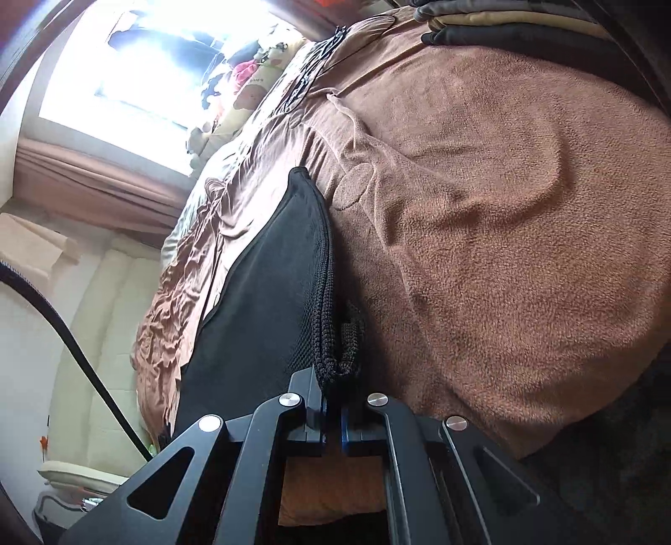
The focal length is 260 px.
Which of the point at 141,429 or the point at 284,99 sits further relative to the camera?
the point at 141,429

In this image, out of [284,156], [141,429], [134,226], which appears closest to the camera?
[284,156]

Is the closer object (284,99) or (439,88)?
(439,88)

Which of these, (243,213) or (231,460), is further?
(243,213)

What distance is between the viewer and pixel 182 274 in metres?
0.910

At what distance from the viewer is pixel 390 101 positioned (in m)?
0.229

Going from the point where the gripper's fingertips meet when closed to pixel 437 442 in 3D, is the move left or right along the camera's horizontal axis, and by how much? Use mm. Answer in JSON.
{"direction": "right", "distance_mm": 31}

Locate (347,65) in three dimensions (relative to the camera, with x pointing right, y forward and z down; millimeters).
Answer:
(27, 368, -411)

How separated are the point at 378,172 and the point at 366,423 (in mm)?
191

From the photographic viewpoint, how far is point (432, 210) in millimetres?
153

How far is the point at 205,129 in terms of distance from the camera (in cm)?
121.6

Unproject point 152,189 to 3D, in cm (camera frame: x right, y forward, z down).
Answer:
(-111.0, 126.9, -58.8)

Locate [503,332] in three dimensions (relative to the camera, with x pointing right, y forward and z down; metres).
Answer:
(0.078, 0.102, 0.022)

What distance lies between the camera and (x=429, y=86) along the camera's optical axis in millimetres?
187

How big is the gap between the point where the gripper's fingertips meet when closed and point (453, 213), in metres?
0.106

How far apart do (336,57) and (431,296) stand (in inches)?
20.48

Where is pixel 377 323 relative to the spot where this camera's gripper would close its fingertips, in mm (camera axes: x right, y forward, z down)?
(26, 32, -13)

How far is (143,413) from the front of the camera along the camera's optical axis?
84.2cm

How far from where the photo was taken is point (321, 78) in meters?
0.414

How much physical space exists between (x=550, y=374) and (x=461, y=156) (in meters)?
0.140

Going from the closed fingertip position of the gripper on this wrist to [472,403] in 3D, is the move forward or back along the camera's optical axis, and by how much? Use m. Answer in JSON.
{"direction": "back", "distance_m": 0.026}

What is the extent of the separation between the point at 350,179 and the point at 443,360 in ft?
0.593

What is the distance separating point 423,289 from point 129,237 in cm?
194.1

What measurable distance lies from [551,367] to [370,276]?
0.126m

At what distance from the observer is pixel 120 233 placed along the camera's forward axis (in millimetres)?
1359

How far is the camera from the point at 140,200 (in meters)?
1.239

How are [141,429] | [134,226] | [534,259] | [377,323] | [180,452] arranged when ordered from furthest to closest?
1. [134,226]
2. [141,429]
3. [377,323]
4. [534,259]
5. [180,452]
